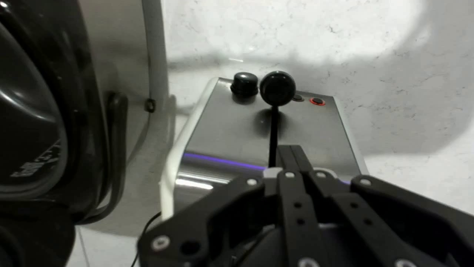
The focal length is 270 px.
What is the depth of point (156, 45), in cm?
31.5
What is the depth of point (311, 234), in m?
0.08
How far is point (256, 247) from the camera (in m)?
0.09
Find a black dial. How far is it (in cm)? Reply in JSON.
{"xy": [244, 85], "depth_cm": 26.9}
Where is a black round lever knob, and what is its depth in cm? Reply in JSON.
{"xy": [277, 88], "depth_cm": 23.2}
